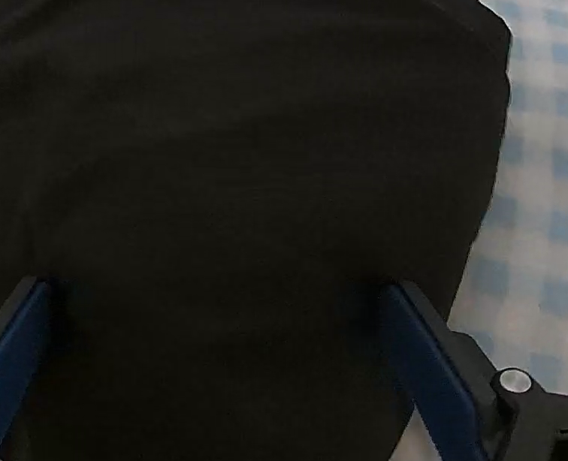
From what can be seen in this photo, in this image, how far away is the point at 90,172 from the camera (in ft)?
0.42

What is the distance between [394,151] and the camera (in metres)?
0.14

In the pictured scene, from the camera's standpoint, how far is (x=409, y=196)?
0.14 meters

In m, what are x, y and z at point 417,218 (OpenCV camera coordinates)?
(0.041, -0.003, 0.138)

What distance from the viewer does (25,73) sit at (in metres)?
0.14

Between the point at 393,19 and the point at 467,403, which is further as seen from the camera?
the point at 393,19

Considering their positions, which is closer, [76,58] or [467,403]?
[467,403]

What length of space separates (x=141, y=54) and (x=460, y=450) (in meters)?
0.14

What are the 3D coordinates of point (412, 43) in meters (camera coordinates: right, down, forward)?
(0.047, -0.064, 0.151)

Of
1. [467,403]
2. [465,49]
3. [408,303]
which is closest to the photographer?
[467,403]

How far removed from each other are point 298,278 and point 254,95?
0.06 meters

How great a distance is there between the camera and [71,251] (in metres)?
0.12

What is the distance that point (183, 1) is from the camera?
0.15 m

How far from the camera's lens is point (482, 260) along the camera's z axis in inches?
8.25

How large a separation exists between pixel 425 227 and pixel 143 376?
0.304 feet

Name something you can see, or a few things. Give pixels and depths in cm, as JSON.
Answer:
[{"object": "black garment", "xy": [187, 137], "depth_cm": 13.2}]

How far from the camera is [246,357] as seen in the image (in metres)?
0.12

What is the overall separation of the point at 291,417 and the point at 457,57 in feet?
0.44
